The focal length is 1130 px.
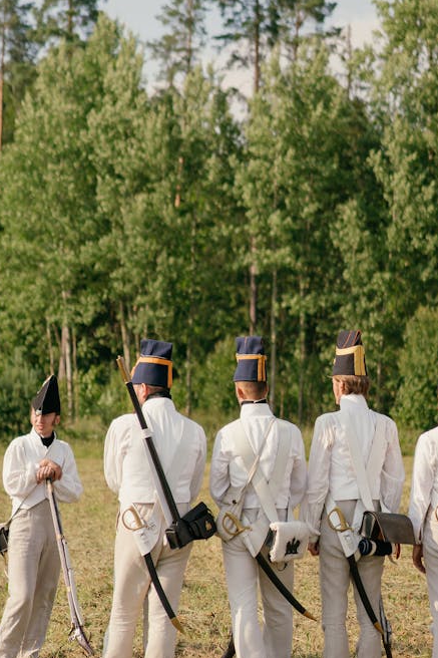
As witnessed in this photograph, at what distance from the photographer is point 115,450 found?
25.8 feet

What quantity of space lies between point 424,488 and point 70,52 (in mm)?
40207

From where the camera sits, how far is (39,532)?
8698mm

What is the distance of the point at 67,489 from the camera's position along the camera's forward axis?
8.85 meters

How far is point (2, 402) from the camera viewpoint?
30.0 m

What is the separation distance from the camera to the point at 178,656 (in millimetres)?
9157

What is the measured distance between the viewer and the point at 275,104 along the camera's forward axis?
3915cm

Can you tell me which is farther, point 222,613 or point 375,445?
point 222,613

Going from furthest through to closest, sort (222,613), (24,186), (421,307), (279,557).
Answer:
(24,186) → (421,307) → (222,613) → (279,557)

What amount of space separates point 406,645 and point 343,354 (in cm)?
300

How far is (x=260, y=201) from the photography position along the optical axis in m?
37.9

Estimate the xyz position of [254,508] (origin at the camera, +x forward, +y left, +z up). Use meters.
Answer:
(7.82, -0.24, -1.23)

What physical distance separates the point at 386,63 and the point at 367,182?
4216 mm

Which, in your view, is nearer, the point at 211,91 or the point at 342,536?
the point at 342,536

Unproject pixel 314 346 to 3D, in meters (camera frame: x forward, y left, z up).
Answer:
(42.69, -3.57, -0.66)

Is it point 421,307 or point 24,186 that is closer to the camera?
point 421,307

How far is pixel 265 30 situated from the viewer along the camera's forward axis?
46282 mm

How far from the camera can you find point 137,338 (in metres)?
41.6

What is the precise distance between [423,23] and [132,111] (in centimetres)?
1187

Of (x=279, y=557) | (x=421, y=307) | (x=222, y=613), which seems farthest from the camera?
(x=421, y=307)

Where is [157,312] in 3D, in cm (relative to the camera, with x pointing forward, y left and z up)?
(3876, 210, 57)

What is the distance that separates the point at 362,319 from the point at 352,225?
3160 millimetres

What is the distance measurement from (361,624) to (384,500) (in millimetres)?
861
